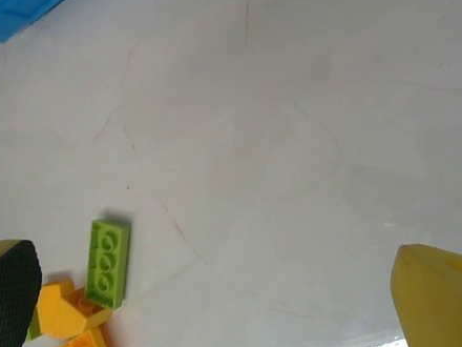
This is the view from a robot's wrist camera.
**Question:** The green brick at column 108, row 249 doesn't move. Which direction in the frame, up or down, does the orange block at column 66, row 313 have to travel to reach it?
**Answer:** up

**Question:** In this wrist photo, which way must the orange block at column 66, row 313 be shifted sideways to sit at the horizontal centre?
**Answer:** right

